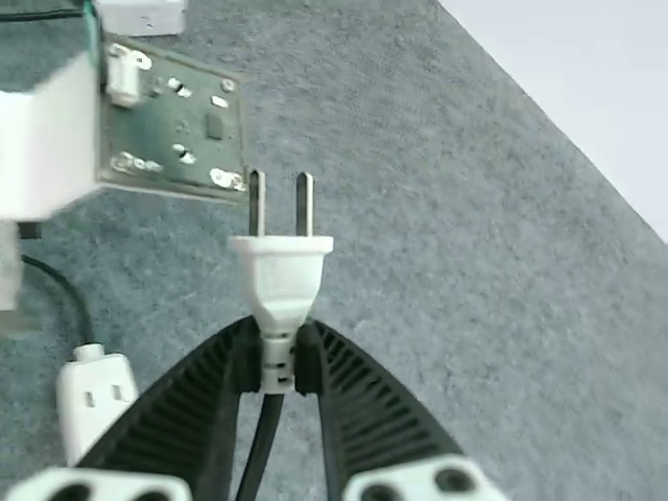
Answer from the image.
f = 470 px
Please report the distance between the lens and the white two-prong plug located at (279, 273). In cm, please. ~12.4 centimetres.
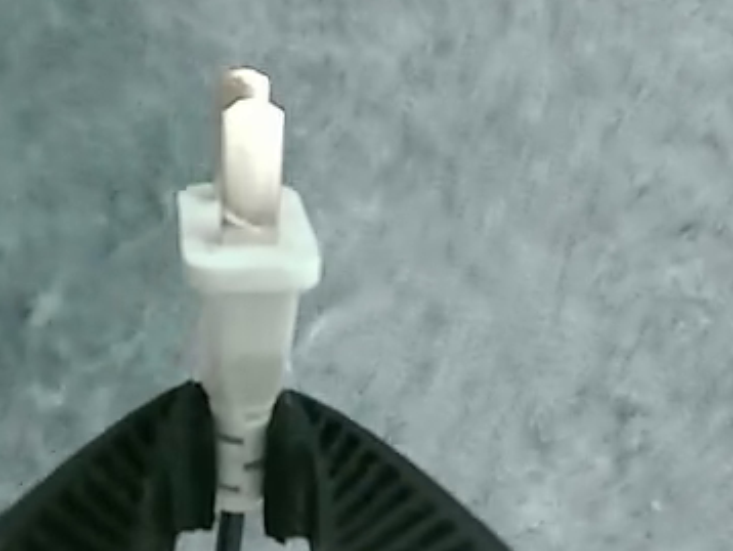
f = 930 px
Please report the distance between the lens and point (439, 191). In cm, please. ~21.9 centimetres.
